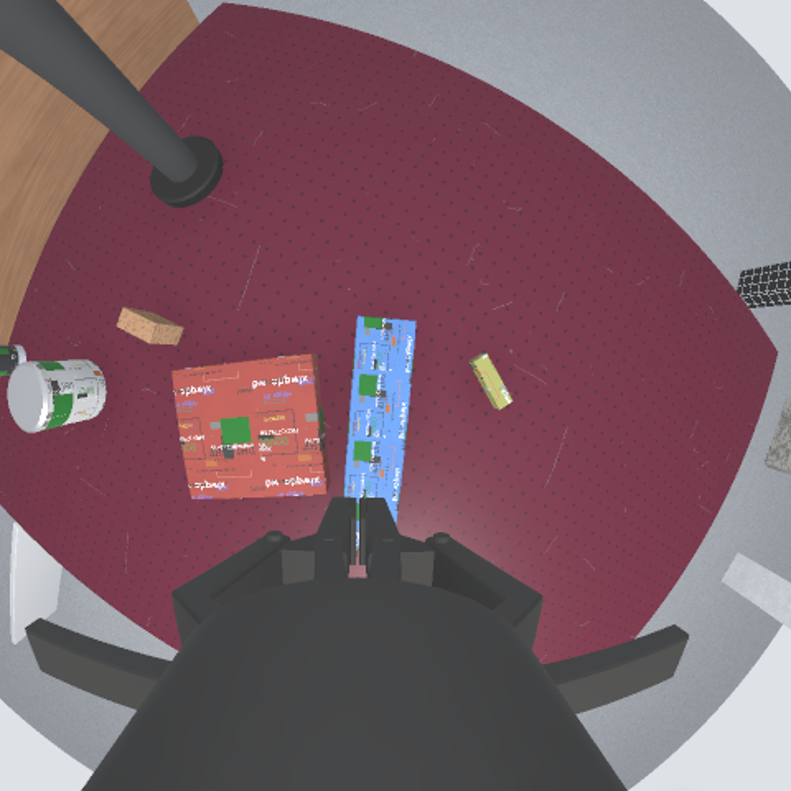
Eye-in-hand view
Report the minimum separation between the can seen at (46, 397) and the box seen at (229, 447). 117 mm.
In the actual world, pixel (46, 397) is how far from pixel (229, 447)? 200 mm.
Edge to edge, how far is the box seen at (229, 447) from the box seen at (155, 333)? 30 mm.
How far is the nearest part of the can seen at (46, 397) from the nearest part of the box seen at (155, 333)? 82 mm.
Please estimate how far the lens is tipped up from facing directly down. 7°.
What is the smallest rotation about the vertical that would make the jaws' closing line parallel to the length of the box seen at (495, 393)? 58°.
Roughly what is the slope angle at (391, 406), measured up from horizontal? 0°.
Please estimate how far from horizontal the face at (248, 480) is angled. 0°.
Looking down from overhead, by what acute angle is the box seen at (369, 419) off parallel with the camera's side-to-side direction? 85°.
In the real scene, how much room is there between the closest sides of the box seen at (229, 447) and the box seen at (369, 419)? 17 mm.
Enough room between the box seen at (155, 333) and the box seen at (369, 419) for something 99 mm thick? Yep.
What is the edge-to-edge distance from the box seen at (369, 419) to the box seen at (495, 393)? 65 mm.
